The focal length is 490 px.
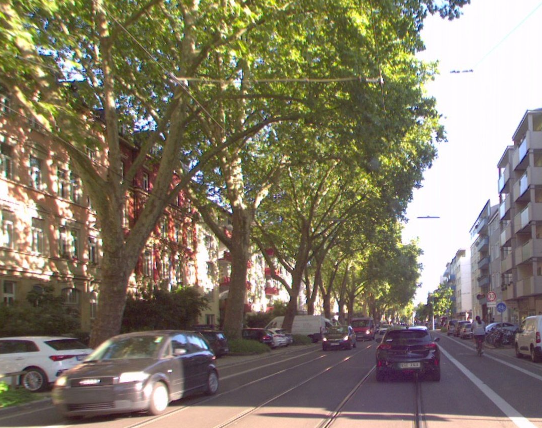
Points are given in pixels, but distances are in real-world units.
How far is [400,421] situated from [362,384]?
188 inches

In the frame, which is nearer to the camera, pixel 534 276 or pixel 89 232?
pixel 534 276

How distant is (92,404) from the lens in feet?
30.0

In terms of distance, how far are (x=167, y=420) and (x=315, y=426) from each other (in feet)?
9.14

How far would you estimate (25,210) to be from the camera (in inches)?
1243

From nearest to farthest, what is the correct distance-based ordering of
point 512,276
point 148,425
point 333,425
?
point 333,425, point 148,425, point 512,276

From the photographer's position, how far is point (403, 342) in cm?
1139

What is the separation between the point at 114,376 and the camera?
911 centimetres

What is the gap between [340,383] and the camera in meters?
11.8

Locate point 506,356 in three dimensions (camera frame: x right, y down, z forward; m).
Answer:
(10.15, 5.91, 18.88)

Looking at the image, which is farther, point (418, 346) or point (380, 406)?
point (418, 346)

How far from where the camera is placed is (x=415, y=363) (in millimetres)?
11008

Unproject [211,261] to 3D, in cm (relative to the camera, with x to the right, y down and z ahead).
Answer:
(-574, 521, 5579)

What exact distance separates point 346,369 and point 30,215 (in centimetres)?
2259

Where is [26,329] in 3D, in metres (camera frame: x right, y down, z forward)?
(-10.65, 5.45, 25.57)

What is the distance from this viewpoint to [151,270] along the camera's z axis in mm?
38590

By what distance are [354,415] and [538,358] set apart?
11.9 m

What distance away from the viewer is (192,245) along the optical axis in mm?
51967

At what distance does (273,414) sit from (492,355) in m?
15.5

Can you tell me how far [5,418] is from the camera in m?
10.5

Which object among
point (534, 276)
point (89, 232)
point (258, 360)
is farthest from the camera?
point (89, 232)

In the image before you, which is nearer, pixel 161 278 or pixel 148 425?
pixel 148 425

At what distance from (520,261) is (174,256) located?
3032 centimetres
